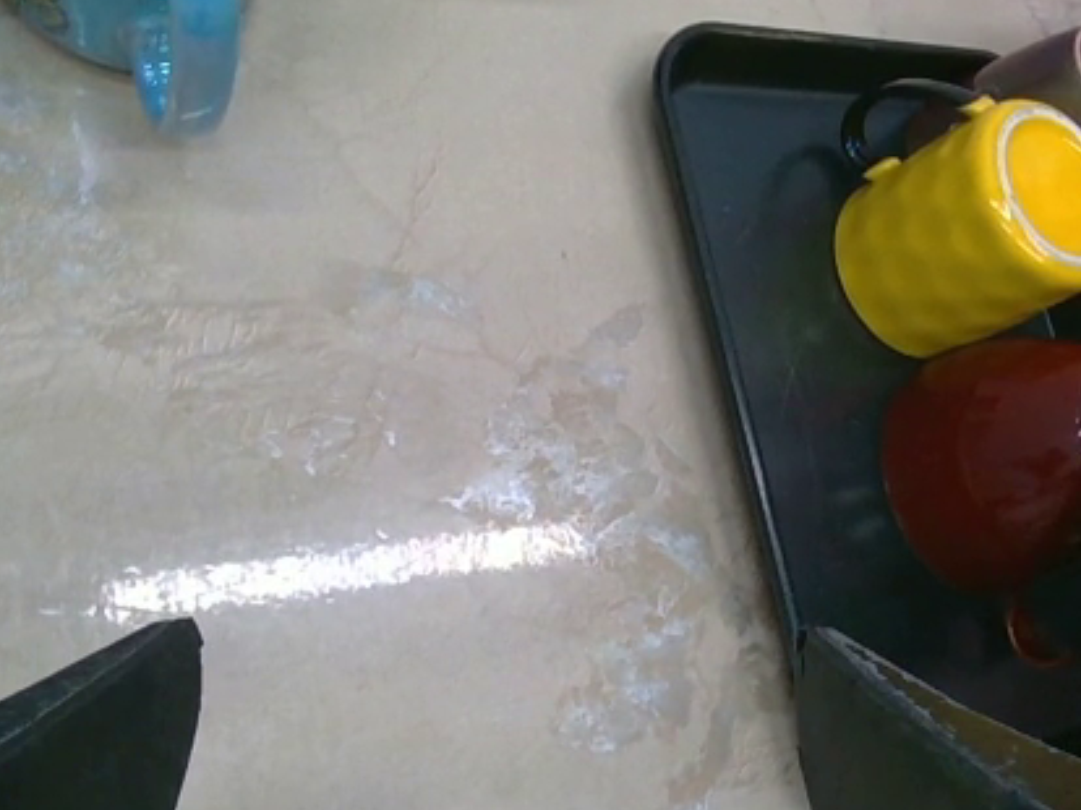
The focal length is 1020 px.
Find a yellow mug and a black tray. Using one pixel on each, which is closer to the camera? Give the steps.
Yellow mug: pixel (964, 236), depth ~ 40.0 cm
Black tray: pixel (750, 97), depth ~ 46.2 cm
Depths: 40.0 < 46.2
Closer: yellow mug
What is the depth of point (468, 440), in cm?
36.5
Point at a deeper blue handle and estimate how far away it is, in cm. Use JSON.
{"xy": [194, 6], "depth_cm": 25.8}
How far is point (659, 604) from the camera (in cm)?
38.3
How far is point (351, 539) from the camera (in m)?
0.34
